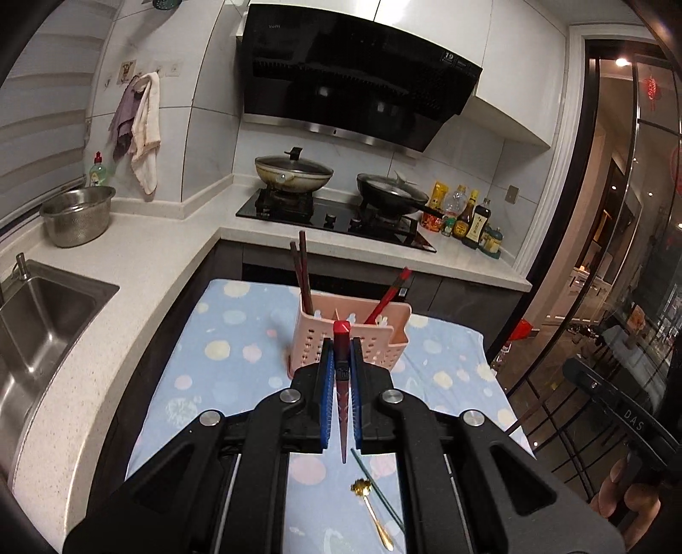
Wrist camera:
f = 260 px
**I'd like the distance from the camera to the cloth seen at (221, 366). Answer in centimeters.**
38.8 cm

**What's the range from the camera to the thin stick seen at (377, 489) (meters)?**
0.271 m

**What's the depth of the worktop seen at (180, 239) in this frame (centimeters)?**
60.1 cm

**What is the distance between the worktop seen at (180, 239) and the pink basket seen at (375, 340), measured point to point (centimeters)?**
56.3 cm

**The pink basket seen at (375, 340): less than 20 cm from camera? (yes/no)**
No

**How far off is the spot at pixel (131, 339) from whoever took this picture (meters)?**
0.302 m

